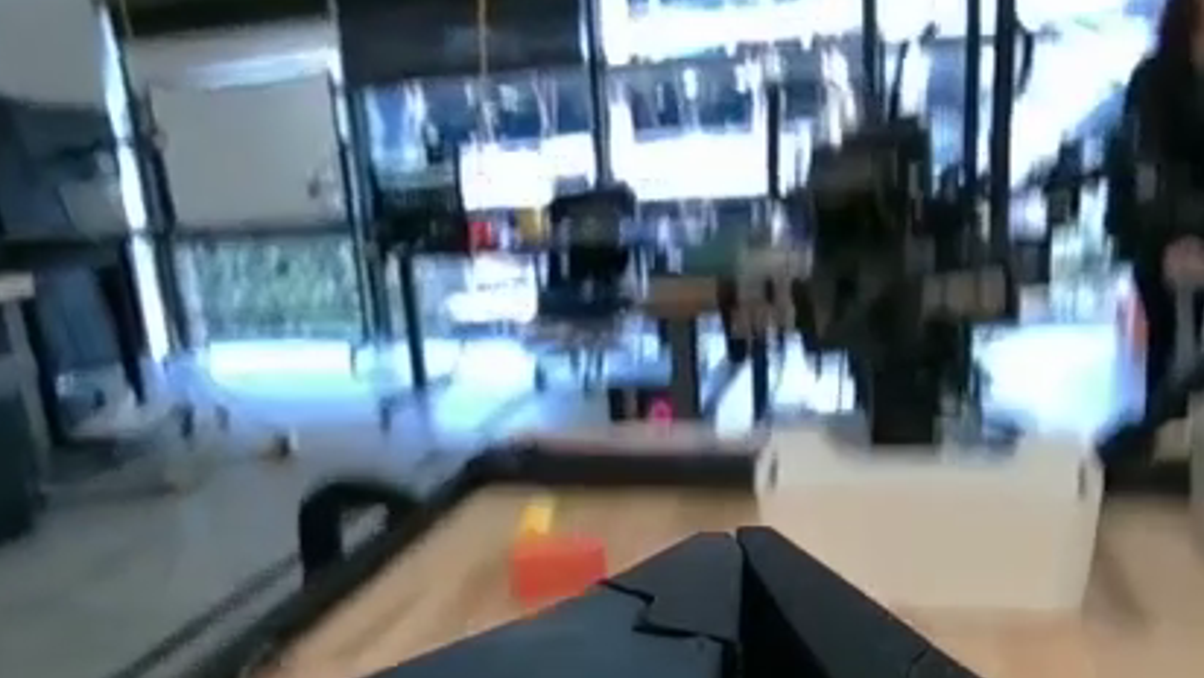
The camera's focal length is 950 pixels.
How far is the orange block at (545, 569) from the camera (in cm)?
60.6
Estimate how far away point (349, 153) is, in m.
4.736
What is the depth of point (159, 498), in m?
3.482
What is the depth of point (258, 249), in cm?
488.9
